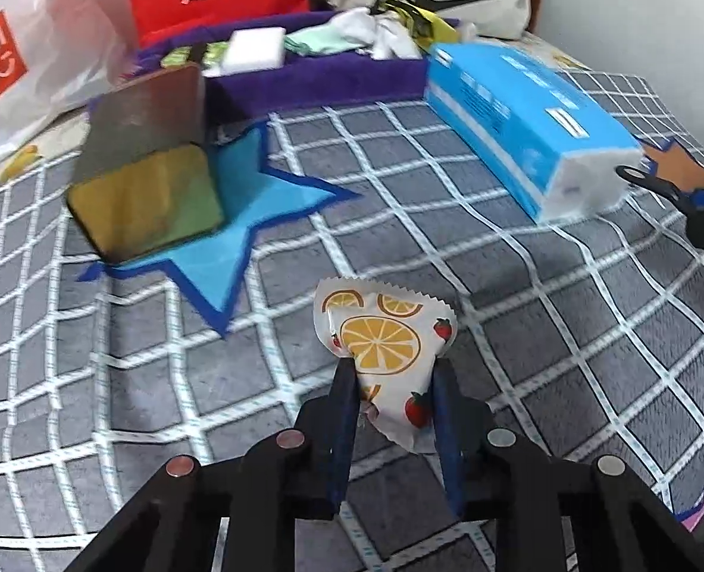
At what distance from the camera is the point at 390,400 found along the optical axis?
4.18 inches

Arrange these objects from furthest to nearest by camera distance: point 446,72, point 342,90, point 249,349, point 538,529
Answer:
1. point 342,90
2. point 446,72
3. point 249,349
4. point 538,529

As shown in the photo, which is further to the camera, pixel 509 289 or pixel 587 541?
pixel 509 289

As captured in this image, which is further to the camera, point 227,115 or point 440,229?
point 227,115

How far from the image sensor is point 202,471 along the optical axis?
2.87 inches

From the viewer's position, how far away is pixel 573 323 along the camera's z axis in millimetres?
157

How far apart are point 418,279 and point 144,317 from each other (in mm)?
136

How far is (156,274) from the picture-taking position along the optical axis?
178 mm

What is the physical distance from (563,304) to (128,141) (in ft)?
0.767

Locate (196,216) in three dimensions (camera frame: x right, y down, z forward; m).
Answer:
(-0.084, -0.036, 0.181)

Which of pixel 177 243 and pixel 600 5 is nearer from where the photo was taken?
pixel 177 243

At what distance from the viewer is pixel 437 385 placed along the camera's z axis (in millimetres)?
105

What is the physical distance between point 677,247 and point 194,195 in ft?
0.967

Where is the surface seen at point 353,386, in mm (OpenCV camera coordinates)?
(0, 30, 106)

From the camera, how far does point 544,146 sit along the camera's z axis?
0.163 m

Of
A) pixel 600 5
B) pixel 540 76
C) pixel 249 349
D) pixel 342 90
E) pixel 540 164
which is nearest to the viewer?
pixel 249 349

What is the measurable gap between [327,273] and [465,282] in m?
0.066

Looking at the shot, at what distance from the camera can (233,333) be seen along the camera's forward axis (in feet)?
0.510

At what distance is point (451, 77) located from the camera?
22.6 centimetres

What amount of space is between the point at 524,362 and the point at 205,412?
0.138 metres

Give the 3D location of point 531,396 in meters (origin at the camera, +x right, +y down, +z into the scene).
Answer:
(0.076, 0.049, 0.139)

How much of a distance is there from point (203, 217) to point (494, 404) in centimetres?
17.0

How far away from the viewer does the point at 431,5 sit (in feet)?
1.225
